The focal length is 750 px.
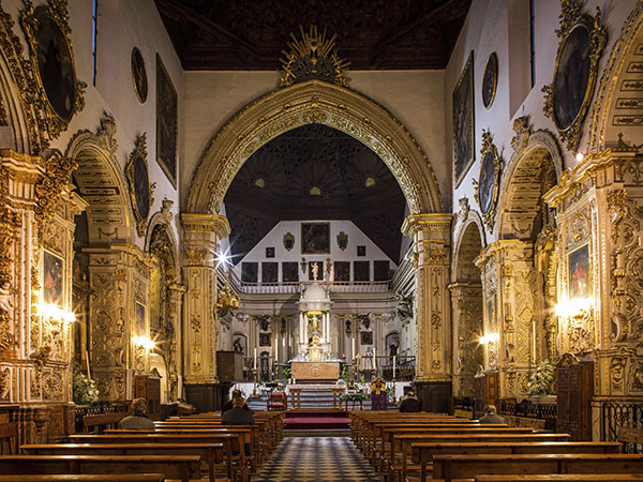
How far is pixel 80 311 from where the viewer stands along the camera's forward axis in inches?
640

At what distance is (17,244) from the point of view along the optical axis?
34.8 ft

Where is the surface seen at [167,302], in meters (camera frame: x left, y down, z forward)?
(4.52, 1.81, 22.03)

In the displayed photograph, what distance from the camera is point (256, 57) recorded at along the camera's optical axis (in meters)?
23.7

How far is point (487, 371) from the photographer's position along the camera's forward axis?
1703 centimetres

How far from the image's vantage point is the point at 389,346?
4047 centimetres

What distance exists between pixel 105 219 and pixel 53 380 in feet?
18.1

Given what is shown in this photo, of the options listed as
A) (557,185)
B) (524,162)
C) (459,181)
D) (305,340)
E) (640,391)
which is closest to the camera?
(640,391)

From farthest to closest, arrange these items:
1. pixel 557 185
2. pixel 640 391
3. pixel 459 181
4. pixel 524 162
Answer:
pixel 459 181 → pixel 524 162 → pixel 557 185 → pixel 640 391

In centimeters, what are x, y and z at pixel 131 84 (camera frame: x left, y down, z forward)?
(438, -362, 1728)

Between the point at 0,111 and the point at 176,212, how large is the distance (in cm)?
1213

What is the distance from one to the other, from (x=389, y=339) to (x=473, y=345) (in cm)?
1898

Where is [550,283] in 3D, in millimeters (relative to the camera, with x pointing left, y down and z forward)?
(-4848, 897, 15891)

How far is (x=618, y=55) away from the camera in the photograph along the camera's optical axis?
33.9ft

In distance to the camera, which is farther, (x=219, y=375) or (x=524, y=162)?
(x=219, y=375)

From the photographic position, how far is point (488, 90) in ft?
59.7

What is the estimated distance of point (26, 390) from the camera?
10500mm

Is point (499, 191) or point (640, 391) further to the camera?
point (499, 191)

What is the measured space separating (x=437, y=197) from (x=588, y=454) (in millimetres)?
17186

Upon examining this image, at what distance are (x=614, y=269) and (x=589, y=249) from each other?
2.07ft

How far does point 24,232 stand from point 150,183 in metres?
8.19

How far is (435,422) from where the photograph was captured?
1243 centimetres

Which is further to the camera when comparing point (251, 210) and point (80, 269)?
point (251, 210)
